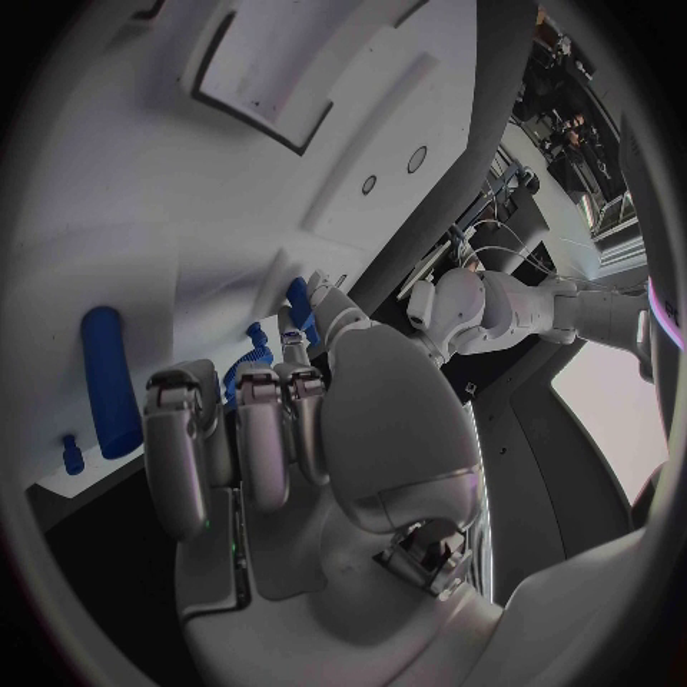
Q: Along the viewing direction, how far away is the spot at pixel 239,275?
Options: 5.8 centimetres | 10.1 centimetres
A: 10.1 centimetres
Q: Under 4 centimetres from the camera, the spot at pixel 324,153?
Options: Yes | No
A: No
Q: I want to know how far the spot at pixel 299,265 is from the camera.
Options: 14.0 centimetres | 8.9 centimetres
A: 14.0 centimetres
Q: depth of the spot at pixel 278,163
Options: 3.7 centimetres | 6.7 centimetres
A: 6.7 centimetres
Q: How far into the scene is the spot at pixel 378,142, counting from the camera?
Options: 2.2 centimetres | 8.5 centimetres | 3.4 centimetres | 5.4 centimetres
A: 8.5 centimetres
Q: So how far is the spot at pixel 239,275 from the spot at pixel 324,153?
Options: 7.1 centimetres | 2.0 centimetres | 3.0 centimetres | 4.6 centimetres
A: 7.1 centimetres
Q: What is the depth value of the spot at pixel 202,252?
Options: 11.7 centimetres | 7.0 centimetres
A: 7.0 centimetres
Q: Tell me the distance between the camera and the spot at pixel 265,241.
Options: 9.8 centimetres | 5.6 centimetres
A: 9.8 centimetres
